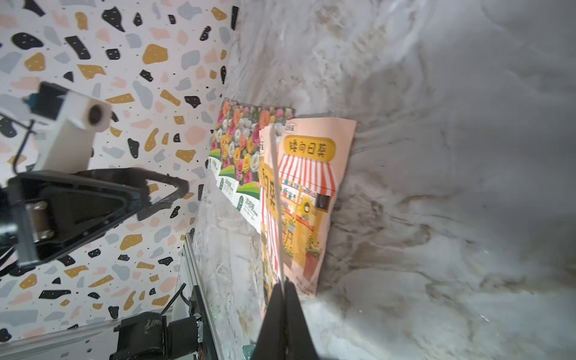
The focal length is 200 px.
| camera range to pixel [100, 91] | 48.2 centimeters. |
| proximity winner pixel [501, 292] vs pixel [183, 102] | Pixel [501, 292]. |
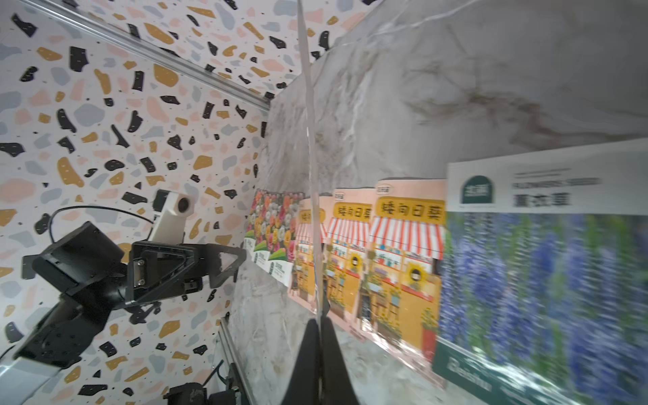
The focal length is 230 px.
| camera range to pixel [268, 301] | 50.0 centimeters. |
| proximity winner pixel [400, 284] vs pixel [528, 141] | Pixel [528, 141]. |
